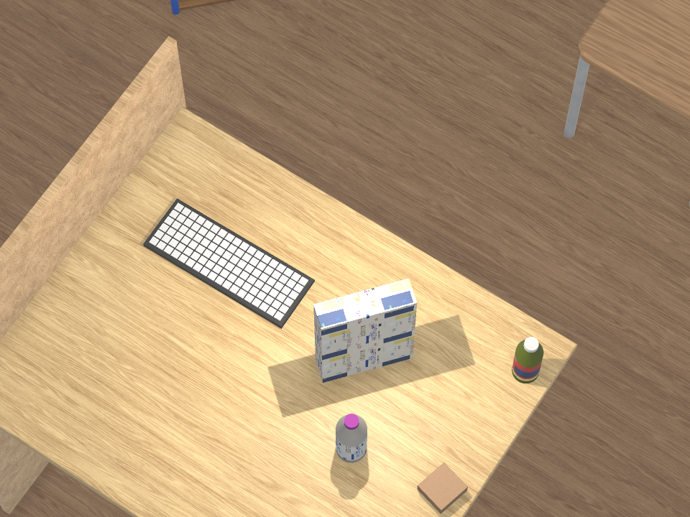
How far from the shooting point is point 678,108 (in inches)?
205.73

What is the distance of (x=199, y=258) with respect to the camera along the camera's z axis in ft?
15.238

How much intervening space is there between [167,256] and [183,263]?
39 millimetres

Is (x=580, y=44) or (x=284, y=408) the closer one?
(x=284, y=408)

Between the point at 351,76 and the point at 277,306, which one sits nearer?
the point at 277,306

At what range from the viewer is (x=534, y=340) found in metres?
4.413

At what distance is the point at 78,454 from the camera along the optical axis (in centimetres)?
448.3

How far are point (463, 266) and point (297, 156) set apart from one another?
534 millimetres

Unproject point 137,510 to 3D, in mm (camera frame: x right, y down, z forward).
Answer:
(-427, 520, 4435)

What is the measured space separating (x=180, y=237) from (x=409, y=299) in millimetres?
627

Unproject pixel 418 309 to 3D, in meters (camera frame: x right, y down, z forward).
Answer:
(0.158, 0.109, 4.613)

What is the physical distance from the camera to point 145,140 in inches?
185.41

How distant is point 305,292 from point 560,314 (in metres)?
1.093

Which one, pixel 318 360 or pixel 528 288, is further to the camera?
pixel 528 288

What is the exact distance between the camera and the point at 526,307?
18.077 ft

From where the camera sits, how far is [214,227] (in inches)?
183.86

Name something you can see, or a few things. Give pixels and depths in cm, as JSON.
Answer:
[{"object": "bottle", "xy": [351, 438], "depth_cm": 435.4}, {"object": "keyboard", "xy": [228, 263], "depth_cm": 463.7}]

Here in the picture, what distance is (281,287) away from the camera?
4.614m
